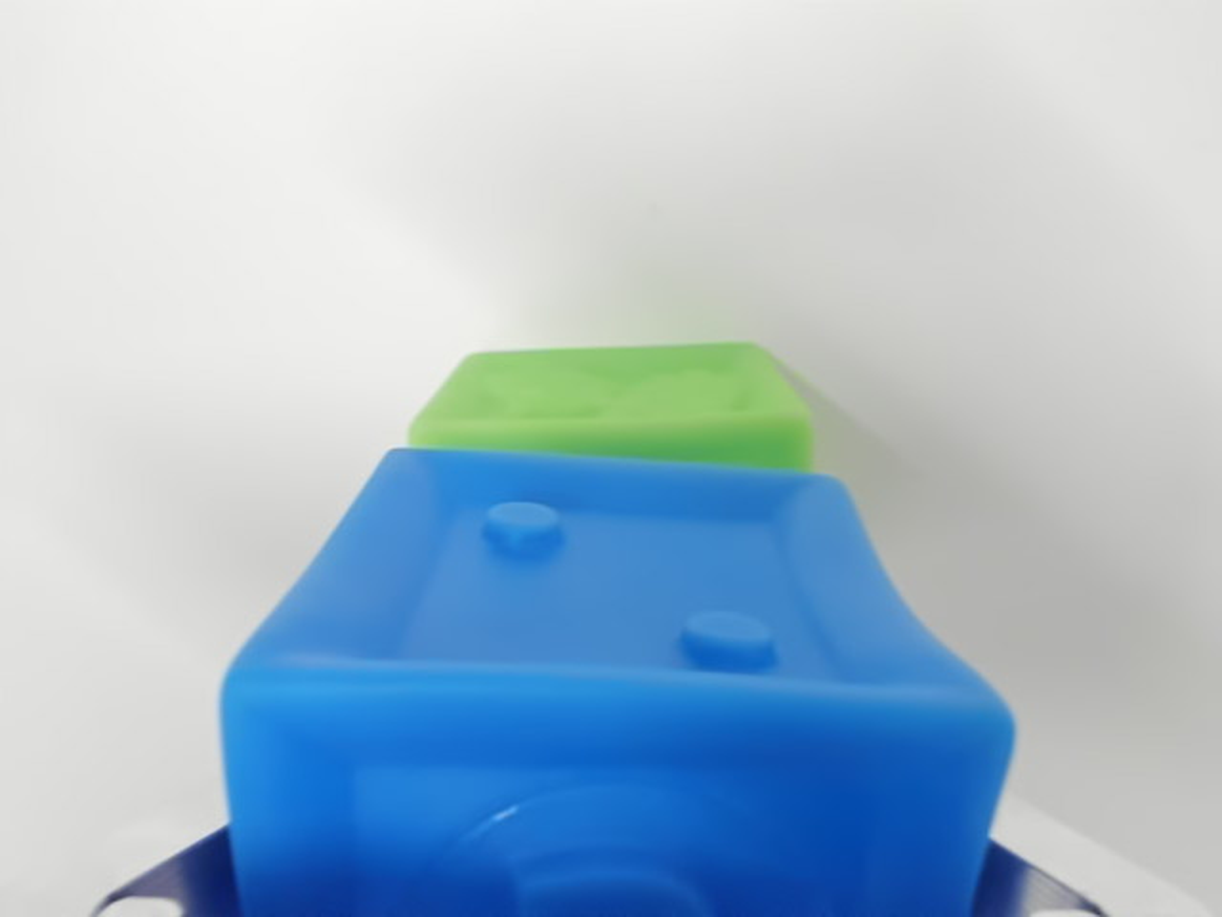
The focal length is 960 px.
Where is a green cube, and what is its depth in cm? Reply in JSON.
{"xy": [697, 402], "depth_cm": 14.0}
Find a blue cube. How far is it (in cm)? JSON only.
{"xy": [554, 686], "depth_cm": 6.8}
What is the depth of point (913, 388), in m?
0.179
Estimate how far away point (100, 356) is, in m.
0.177
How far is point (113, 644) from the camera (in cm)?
19.3
